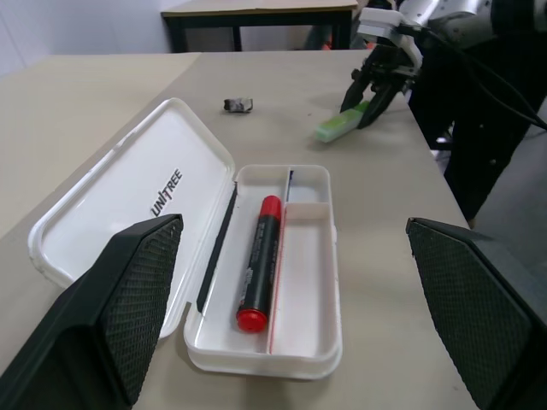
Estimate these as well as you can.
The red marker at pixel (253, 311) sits 7 in from the camera.
